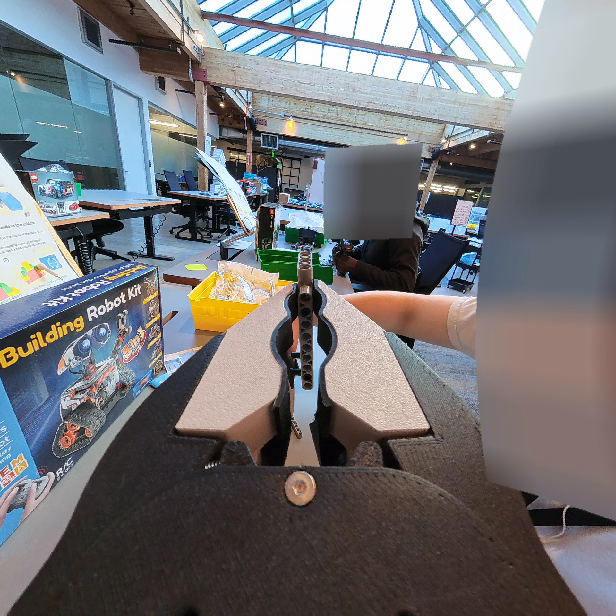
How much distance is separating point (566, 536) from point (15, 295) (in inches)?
29.13

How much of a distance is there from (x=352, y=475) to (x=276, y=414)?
0.03 metres

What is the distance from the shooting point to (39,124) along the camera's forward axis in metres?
3.73

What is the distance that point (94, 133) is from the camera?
15.194 ft

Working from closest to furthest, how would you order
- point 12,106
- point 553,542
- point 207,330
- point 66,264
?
point 553,542 < point 66,264 < point 207,330 < point 12,106

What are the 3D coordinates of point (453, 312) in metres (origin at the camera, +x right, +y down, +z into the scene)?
(0.249, 0.007, 0.441)

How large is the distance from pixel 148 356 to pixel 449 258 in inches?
51.35

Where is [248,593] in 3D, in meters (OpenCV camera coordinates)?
(-0.009, 0.043, 0.039)

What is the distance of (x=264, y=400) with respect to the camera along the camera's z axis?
0.07 meters

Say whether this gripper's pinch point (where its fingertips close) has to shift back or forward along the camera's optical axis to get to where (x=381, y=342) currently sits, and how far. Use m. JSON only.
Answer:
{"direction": "back", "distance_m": 0.062}

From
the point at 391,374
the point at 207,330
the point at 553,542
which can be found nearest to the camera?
the point at 391,374

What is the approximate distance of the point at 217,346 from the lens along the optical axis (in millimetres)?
90

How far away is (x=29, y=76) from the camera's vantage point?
351.1 centimetres

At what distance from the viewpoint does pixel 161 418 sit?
0.07 meters

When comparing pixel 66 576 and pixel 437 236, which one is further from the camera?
pixel 437 236

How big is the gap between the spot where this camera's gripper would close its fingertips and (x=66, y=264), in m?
0.52

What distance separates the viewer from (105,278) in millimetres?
376

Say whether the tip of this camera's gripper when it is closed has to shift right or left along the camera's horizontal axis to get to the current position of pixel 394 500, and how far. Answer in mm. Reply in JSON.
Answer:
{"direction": "right", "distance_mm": 17}

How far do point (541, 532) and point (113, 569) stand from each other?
45.5 centimetres

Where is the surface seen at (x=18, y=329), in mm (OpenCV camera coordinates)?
(-279, 21, 249)

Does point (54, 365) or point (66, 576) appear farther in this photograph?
point (54, 365)

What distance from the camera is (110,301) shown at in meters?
0.36

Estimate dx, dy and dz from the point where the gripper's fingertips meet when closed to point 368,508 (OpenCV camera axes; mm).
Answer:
(12, 51, -106)

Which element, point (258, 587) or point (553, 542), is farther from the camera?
point (553, 542)

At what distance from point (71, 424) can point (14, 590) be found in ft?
0.48

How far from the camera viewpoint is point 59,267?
43.9 cm

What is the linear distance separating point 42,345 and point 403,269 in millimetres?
1192
